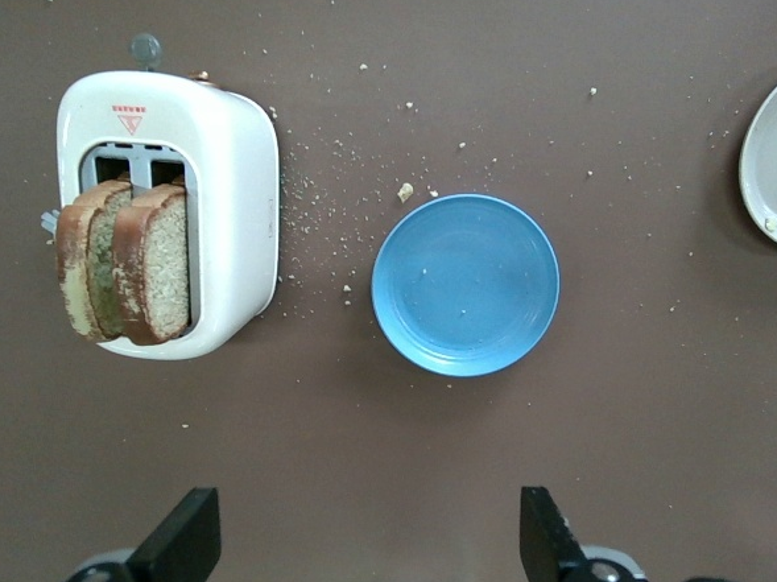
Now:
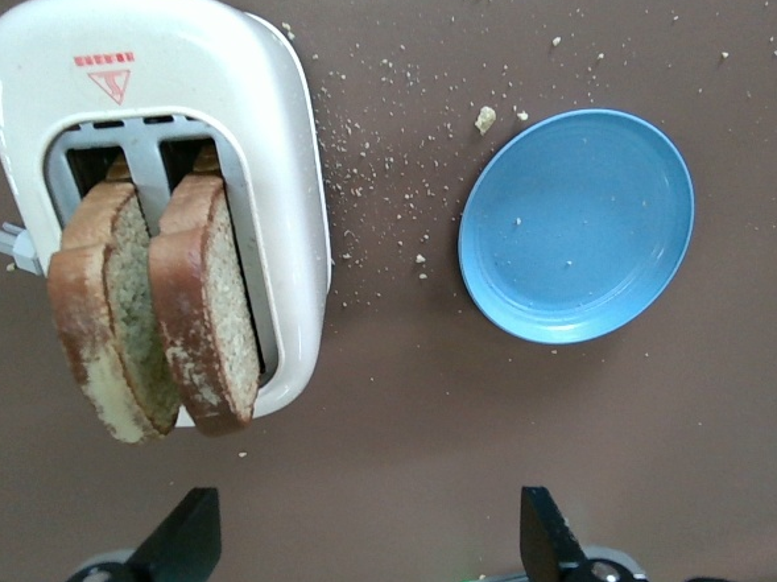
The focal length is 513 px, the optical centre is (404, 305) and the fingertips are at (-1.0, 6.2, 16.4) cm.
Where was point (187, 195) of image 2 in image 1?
[156, 192]
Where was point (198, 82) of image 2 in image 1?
[179, 129]
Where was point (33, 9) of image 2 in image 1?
[98, 77]
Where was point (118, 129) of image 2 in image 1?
[128, 149]
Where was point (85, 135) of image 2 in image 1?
[108, 150]
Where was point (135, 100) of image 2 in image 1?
[141, 134]
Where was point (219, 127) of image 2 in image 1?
[187, 157]
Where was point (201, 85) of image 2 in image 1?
[181, 131]
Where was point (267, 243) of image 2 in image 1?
[204, 234]
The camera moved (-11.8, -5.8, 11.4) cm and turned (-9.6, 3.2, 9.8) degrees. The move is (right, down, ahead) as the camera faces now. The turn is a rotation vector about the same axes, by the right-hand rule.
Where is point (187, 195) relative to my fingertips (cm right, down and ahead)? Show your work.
In image 1: (156, 192)
Lens distortion: small
With the camera's turn undone = (156, 192) rotated by (9.6, -3.2, -9.8) degrees = (82, 144)
Shift in x = 82 − 187 = -105 px
Pixels from centre = 82 − 404 = -322 px
Depth = (focal length × move right − pixels from centre × move ahead) ÷ shift = (513 × (-11.8) − (-322) × 11.4) ÷ (-105) = (-6053.4 − (-3670.8)) ÷ (-105) = -2382.6 ÷ (-105) = 22.7 cm
Right of the camera = (x − centre x) × depth ÷ focal length = (187 − 404) × 22.7 ÷ 513 = -9.6 cm
Down from the camera = (y − centre y) × depth ÷ focal length = (195 − 305) × 22.7 ÷ 513 = -4.9 cm
From the fingertips = (right, down, depth) − fingertips = (-9.6, -4.9, 22.7) − (-1.0, 6.2, 16.4) = (-8.6, -11.1, 6.3) cm
Between the fingers? no
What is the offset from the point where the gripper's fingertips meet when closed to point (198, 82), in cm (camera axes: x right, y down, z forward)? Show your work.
In image 1: (179, 129)
Lens distortion: small
With the camera's turn undone = (179, 129) rotated by (9.6, -3.2, -9.8) degrees = (89, 69)
Shift in x = 89 − 198 = -109 px
Pixels from centre = 89 − 404 = -315 px
Depth = (focal length × move right − pixels from centre × move ahead) ÷ shift = (513 × (-11.8) − (-315) × 11.4) ÷ (-109) = (-6053.4 − (-3591)) ÷ (-109) = -2462.4 ÷ (-109) = 22.6 cm
Right of the camera = (x − centre x) × depth ÷ focal length = (198 − 404) × 22.6 ÷ 513 = -9.1 cm
Down from the camera = (y − centre y) × depth ÷ focal length = (82 − 305) × 22.6 ÷ 513 = -9.8 cm
From the fingertips = (right, down, depth) − fingertips = (-9.1, -9.8, 22.6) − (-1.0, 6.2, 16.4) = (-8.1, -16.0, 6.2) cm
Between the fingers? no
